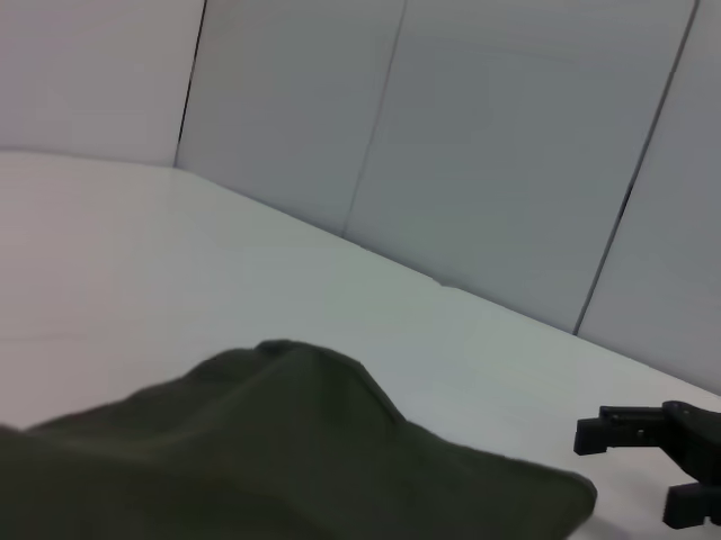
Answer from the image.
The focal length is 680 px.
(1) i need the depth for the shirt near (x=282, y=461)
I need it in cm. No need to be exact. Number only.
Solution: 39
(2) Estimate the real-world distance between the point at (x=247, y=510) and the shirt near (x=282, y=461). I need it in cm. No need to be exact. Number only.
Solution: 5
(3) How far is the point at (x=630, y=336) away from the point at (x=661, y=383) in cm? No need to be exact. Number only.
Solution: 9
(4) what depth is the point at (x=247, y=510) at
I need it in cm. No need to be exact. Number only.
Solution: 34
(5) Can you tell how far the point at (x=503, y=255) is from the camera in cm? No need to be exact. Number only.
Solution: 93
